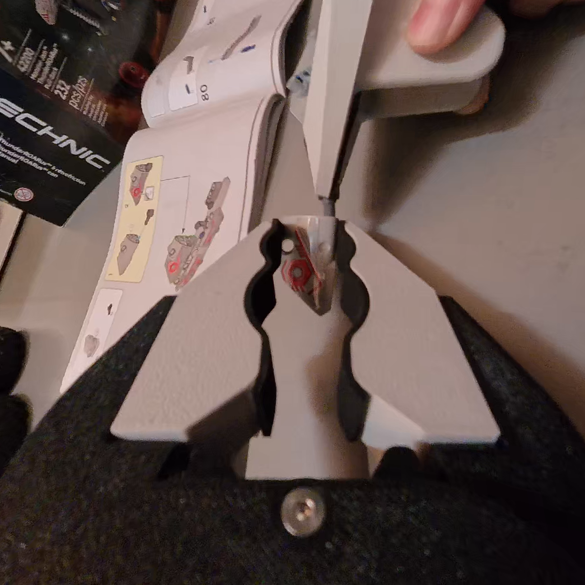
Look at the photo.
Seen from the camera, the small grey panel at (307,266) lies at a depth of 14 centimeters.
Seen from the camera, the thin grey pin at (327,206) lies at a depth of 14 centimeters.
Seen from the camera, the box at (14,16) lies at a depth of 22 centimeters.
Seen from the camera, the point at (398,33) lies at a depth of 11 centimeters.
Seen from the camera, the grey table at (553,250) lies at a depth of 12 centimeters.
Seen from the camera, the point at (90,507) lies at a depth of 6 centimeters.
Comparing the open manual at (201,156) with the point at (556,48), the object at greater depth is the open manual at (201,156).
